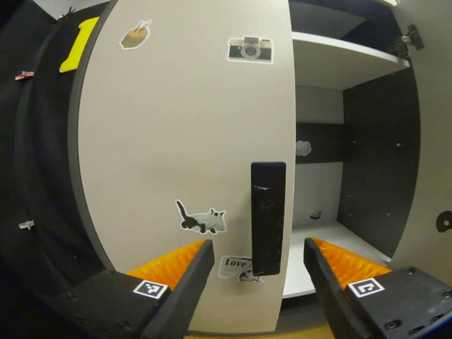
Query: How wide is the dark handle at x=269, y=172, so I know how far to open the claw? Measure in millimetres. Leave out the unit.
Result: 30
